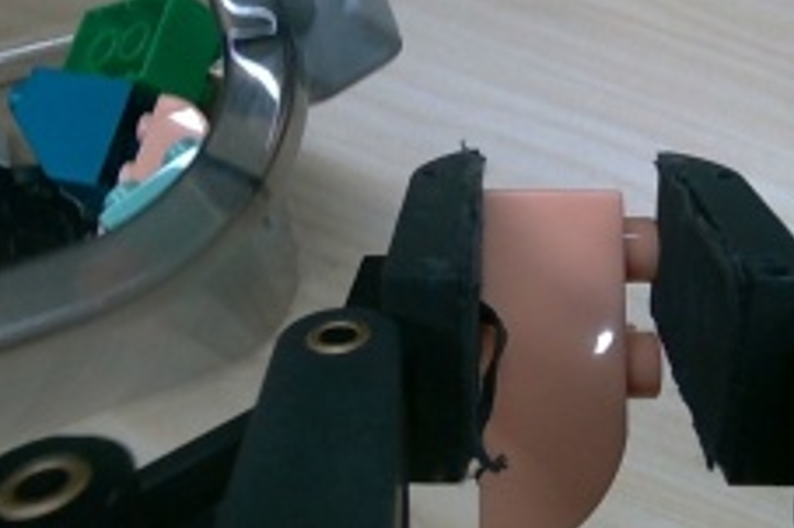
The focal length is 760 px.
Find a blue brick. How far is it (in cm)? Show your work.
Position in the image: (78, 124)
Opposite edges: (12, 118), (129, 137)
Apparent size = sqrt((129 - 12)**2 + (137 - 118)**2) = 119 px
Actual size ~ 3.3 cm
Depth = focal length * actual size / apparent size = 760 * 3.3 / 119 = 21.1 cm
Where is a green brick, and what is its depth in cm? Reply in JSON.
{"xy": [141, 43], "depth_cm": 22.2}
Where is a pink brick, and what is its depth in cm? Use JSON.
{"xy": [561, 365], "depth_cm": 9.6}
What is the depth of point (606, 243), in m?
0.102
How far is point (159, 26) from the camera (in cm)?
21.6
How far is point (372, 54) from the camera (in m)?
0.132
